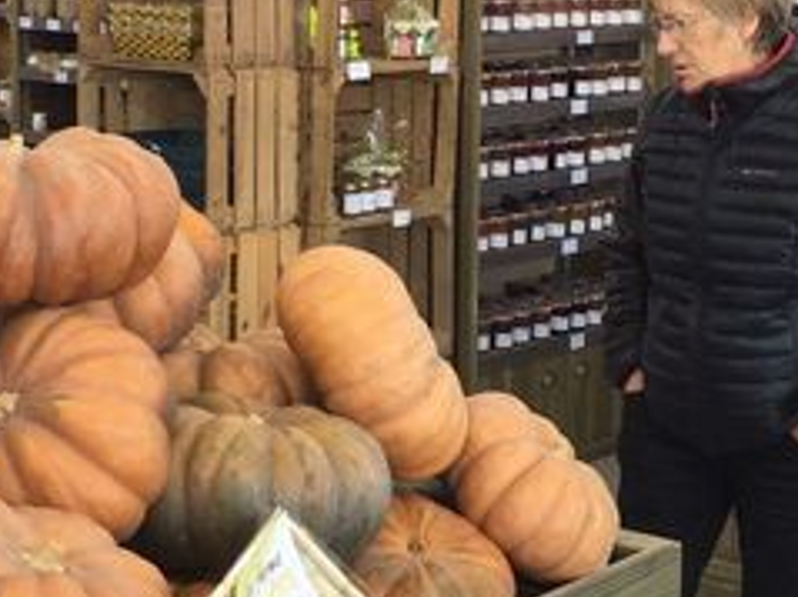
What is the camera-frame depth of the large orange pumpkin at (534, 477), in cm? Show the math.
Edges: (466, 399), (611, 554)
Real size across the line of sight ≈ 26.1 cm
Size in the image = √((611 − 466)² + (554 − 399)²) = 212 px
Focal length ≈ 2020 px
Depth = focal length × real size ÷ size in the image = 2020 × 26.1 ÷ 212 = 248.7 cm
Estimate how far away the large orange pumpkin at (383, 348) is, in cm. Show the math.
Edges: (307, 249), (439, 475)
Real size across the line of sight ≈ 31.8 cm
Size in the image = √((439 − 307)² + (475 − 249)²) = 262 px
Depth = focal length × real size ÷ size in the image = 2020 × 31.8 ÷ 262 = 245.2 cm
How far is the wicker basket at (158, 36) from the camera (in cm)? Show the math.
Edges: (104, 32), (201, 34)
Real size across the line of sight ≈ 30.2 cm
Size in the image = √((201 − 104)² + (34 − 32)²) = 97 px
Depth = focal length × real size ÷ size in the image = 2020 × 30.2 ÷ 97 = 628.9 cm
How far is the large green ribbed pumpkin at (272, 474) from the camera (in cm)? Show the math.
Edges: (154, 504), (390, 504)
Real size across the line of sight ≈ 25.8 cm
Size in the image = 390 − 154 = 236 px
Depth = focal length × real size ÷ size in the image = 2020 × 25.8 ÷ 236 = 220.8 cm
